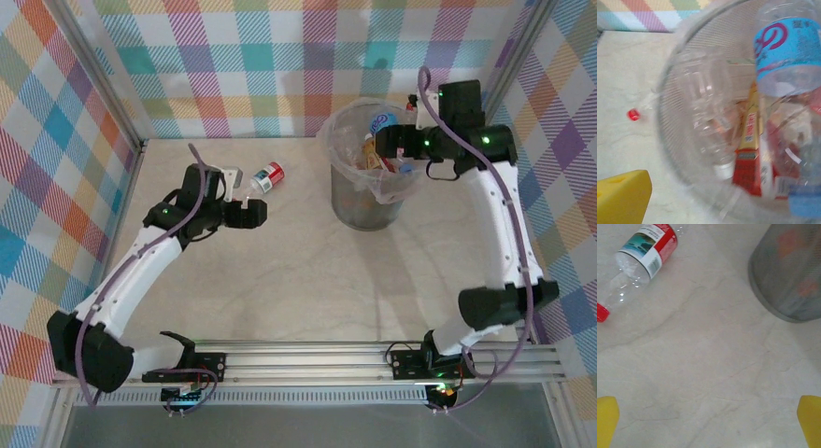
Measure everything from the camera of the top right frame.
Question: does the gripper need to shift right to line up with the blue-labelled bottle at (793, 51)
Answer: yes

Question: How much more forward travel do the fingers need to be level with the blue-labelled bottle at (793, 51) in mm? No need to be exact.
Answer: 95 millimeters

